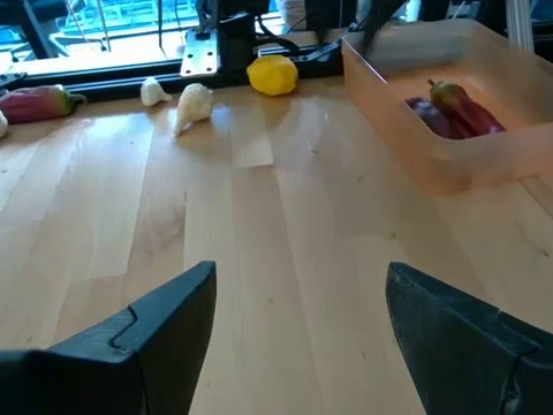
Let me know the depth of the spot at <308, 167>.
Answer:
39.8 centimetres
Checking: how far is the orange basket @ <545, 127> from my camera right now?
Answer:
32.9 centimetres
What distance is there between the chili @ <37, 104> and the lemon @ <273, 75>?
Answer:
31.1 centimetres
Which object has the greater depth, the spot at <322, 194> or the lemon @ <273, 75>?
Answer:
The lemon @ <273, 75>
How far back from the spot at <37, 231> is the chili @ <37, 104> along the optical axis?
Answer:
13.1 centimetres
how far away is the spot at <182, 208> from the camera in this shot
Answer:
36.3 centimetres
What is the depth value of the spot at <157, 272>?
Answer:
31.0 centimetres
